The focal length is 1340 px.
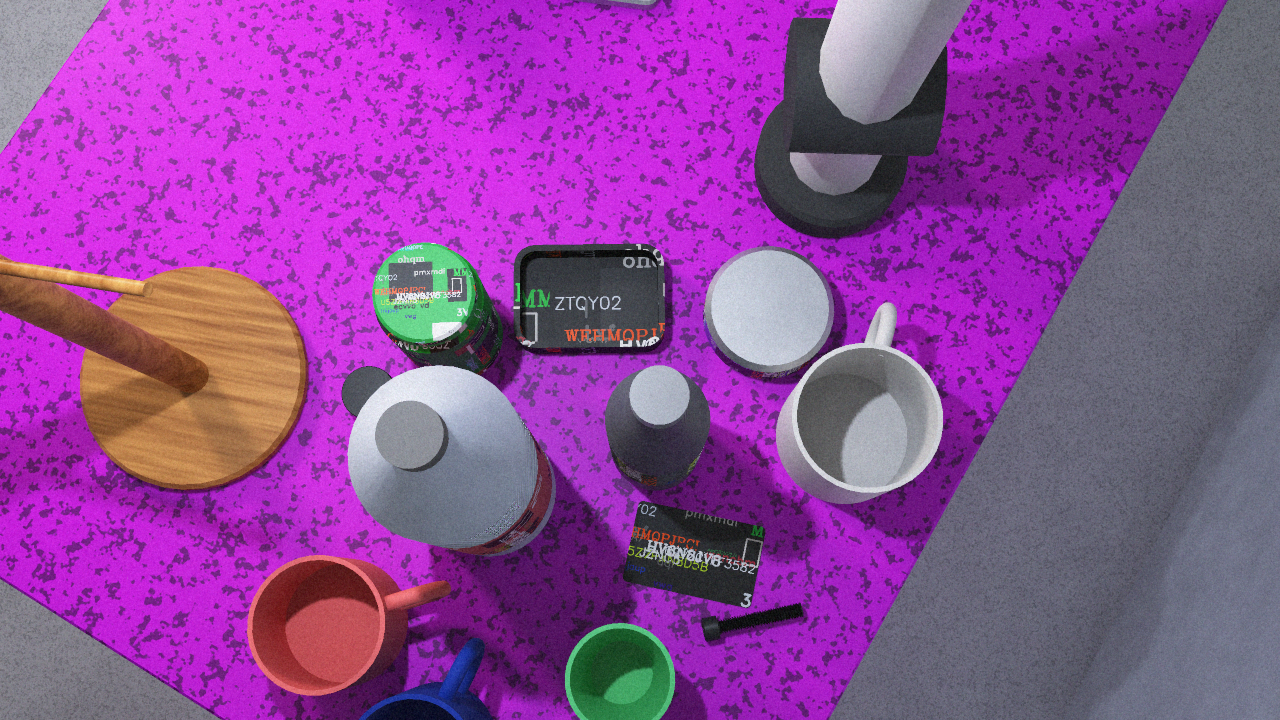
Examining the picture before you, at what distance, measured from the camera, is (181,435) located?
884mm

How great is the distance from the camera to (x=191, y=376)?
861 mm

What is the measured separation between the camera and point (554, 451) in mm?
895

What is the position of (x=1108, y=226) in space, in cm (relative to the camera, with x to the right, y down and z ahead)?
(56.8, -16.2, 162.5)

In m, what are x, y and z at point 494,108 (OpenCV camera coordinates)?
(-0.102, -0.176, 0.937)

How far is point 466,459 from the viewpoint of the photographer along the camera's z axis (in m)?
0.619

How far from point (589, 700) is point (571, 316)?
0.253m

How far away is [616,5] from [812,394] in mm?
308

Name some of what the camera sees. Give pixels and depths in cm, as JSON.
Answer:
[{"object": "jar", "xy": [437, 308], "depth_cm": 77.3}]

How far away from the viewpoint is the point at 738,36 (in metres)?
0.946

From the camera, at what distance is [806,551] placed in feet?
2.898

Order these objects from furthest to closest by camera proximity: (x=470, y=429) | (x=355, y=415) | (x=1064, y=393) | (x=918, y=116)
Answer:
(x=1064, y=393) > (x=355, y=415) > (x=918, y=116) > (x=470, y=429)

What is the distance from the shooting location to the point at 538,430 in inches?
35.34

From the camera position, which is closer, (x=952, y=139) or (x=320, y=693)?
(x=320, y=693)

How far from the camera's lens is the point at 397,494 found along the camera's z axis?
625 millimetres

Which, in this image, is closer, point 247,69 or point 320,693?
point 320,693

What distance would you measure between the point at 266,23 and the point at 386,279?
11.16 inches

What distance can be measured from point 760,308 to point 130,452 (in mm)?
425
